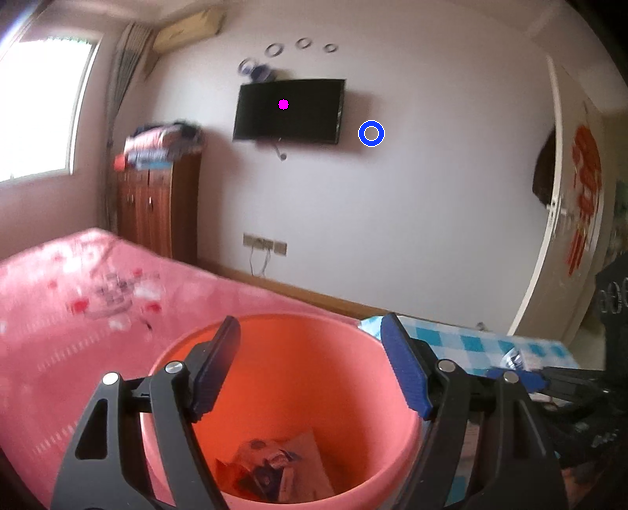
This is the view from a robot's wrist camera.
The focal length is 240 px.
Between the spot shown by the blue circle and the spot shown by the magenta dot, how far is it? 1.9 ft
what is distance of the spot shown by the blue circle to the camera 4.2 ft
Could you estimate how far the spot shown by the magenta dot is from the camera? 4.2 ft
